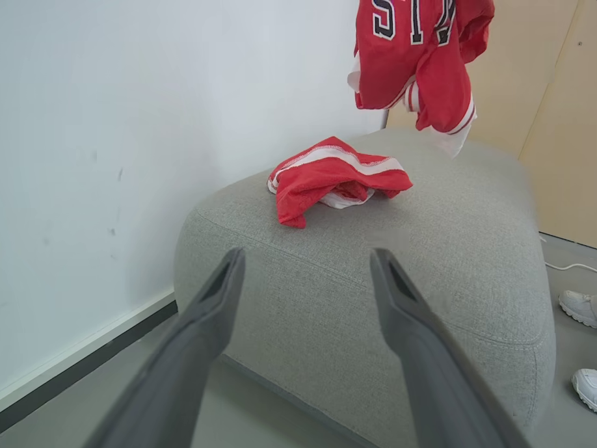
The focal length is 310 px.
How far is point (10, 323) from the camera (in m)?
0.417
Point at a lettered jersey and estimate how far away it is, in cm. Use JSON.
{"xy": [414, 51], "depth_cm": 32.5}
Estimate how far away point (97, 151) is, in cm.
45.0
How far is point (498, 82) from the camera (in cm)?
129.6
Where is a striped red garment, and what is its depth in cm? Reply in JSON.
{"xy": [337, 180], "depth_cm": 41.7}
